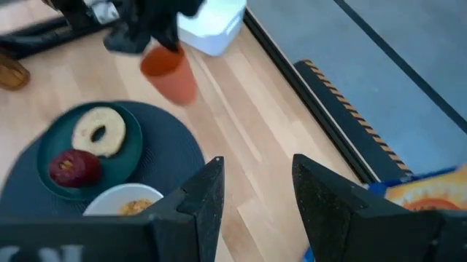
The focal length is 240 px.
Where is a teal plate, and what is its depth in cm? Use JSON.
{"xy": [119, 166], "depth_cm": 46.2}
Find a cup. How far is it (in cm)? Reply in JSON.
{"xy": [164, 66], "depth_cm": 39.9}
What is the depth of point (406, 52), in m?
1.72
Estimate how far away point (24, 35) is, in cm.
56.4
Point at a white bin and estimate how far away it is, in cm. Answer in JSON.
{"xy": [208, 31], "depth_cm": 52.7}
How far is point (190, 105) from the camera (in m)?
0.53
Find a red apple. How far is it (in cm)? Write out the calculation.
Pixel: (75, 172)
Edges: (75, 149), (75, 187)
Span in pixels = 187 - 149 = 38 px
Real span ~ 6.4 cm
Distance from the camera = focal length * real span / span in pixels = 240 * 6.4 / 38 = 40.4 cm
